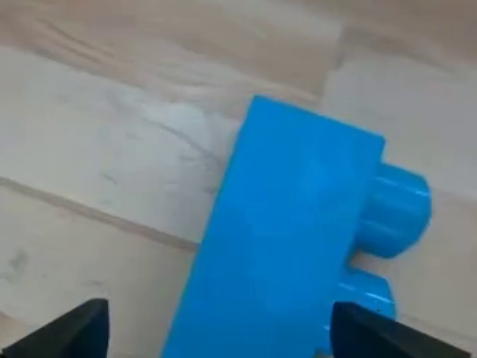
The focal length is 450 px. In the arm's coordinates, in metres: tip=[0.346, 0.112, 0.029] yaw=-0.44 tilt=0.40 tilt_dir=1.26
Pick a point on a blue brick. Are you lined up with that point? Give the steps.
Blue brick: pixel (269, 302)
Spot straight below the gripper: (221, 314)
Offset right in the picture ≈ 0.013 m
Offset up in the picture ≈ 0.004 m
Picture right, in the arm's axes = (cos(yaw), sin(yaw)) = (cos(-0.44), sin(-0.44)) = (0.905, -0.426)
Picture up, in the arm's axes = (-sin(yaw), cos(yaw)) = (0.426, 0.905)
Move = offset right · picture right + offset up · picture up = 0.013 · (0.905, -0.426) + 0.004 · (0.426, 0.905) = (0.013, -0.002) m
Target = tip + move = (0.346, 0.112) + (0.013, -0.002) = (0.359, 0.110) m
Length of the move = √(0.013² + (-0.002)²) = 0.013 m
Lined up (within 0.02 m)? 0.013 < 0.02, so yes
